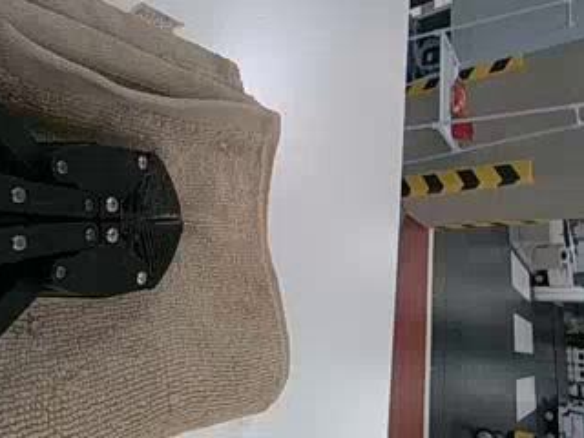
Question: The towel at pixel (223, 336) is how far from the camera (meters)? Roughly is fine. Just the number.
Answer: 0.24

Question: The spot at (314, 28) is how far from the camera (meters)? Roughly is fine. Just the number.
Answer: 0.38

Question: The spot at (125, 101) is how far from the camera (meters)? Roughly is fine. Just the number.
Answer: 0.20

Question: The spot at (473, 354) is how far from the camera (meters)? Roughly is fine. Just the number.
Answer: 3.93

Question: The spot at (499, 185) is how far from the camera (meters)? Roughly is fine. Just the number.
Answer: 1.96

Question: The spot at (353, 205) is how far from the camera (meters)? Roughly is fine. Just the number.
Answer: 0.41

